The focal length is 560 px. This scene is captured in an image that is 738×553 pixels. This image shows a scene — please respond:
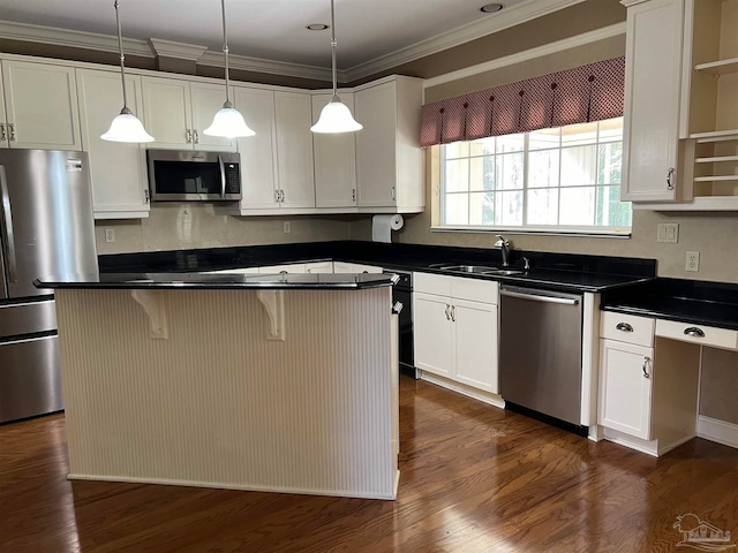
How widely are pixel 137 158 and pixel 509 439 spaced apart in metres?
3.27

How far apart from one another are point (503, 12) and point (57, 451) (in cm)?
389

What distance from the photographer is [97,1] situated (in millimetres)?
3473

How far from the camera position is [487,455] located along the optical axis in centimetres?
297

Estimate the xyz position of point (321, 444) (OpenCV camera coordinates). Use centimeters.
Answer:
(-22, 77, 255)

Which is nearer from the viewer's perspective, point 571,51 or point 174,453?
point 174,453

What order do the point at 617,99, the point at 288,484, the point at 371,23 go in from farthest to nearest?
the point at 371,23, the point at 617,99, the point at 288,484

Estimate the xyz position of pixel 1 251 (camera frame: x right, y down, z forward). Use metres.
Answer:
(-2.25, -0.15, 3.41)

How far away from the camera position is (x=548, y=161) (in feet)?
12.7

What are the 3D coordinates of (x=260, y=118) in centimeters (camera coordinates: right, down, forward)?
(-92, -134, 470)

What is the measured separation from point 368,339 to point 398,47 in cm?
306

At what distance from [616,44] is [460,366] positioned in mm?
2235

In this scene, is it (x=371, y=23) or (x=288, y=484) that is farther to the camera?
(x=371, y=23)

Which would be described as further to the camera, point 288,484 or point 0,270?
point 0,270

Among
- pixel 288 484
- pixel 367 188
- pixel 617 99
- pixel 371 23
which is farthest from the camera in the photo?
pixel 367 188

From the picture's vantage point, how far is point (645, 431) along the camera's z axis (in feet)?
9.40

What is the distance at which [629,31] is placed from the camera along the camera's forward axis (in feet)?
9.61

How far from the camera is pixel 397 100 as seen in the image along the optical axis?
4.49 metres

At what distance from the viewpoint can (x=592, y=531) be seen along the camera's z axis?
2271 millimetres

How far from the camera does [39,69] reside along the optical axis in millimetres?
3756

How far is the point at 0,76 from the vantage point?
142 inches

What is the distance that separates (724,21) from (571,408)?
217cm

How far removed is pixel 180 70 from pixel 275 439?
325 cm
